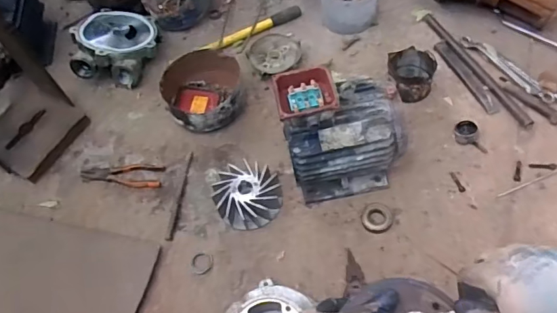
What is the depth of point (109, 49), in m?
1.159
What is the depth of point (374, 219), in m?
0.899
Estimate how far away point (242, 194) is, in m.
0.923
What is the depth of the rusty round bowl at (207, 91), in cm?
109.3
